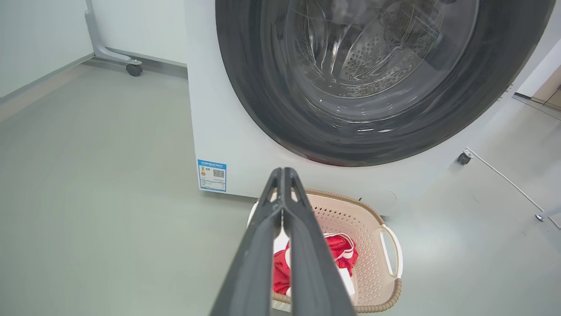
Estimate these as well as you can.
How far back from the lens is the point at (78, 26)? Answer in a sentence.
The depth at the point at (78, 26) is 88.6 cm.
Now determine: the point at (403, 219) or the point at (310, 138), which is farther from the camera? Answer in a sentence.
Measured from the camera, the farther of the point at (403, 219) and the point at (310, 138) is the point at (403, 219).
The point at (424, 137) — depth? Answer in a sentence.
The depth at the point at (424, 137) is 42.7 cm.
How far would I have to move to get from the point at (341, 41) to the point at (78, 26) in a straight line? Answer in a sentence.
Between the point at (341, 41) and the point at (78, 26), the distance is 121.2 cm.
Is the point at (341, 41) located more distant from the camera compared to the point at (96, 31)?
No.
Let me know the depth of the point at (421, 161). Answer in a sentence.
Relative to the camera, the point at (421, 161) sits at a depth of 49.2 cm.
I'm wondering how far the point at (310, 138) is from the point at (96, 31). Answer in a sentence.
The point at (96, 31) and the point at (310, 138) sit about 127.6 cm from each other.
